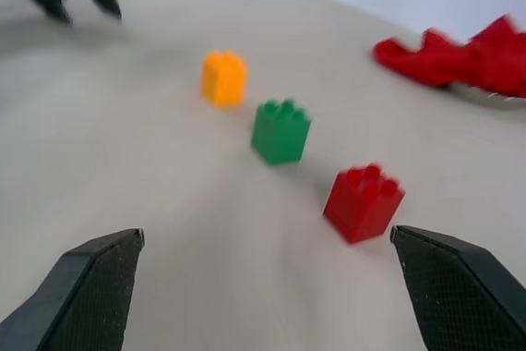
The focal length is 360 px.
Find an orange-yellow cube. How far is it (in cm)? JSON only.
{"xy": [224, 69], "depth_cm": 31.2}
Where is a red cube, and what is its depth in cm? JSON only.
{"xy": [364, 200], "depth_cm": 20.8}
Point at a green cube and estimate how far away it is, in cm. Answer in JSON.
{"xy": [281, 125], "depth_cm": 25.9}
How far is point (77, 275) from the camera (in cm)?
6.7
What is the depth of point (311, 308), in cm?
19.3
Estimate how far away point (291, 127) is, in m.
0.264
